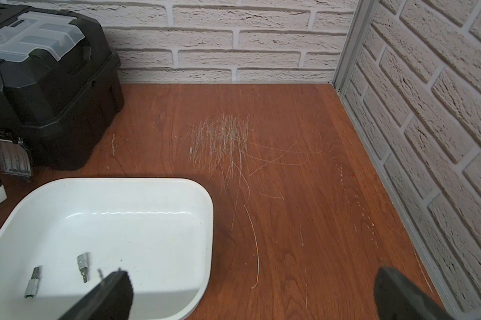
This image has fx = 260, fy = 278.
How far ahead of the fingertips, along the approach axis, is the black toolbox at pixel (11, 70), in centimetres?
25.8 centimetres
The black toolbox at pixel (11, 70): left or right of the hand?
left
